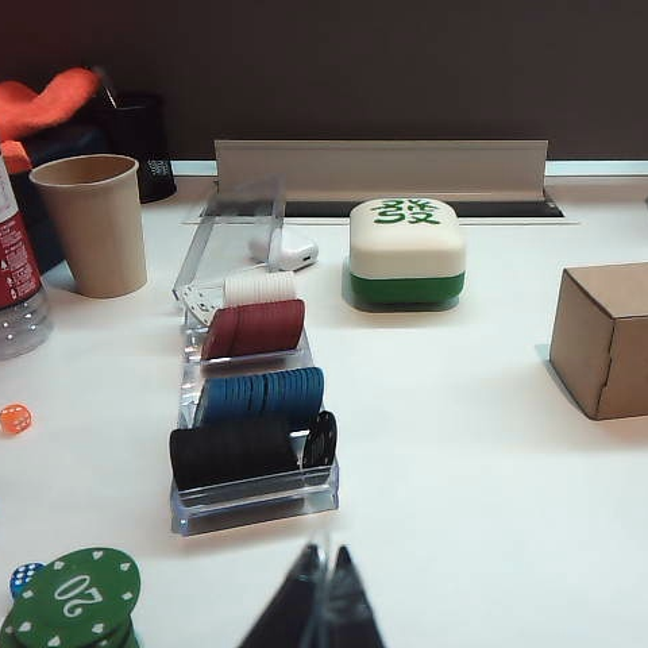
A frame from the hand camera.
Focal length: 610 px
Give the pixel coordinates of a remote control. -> not in view
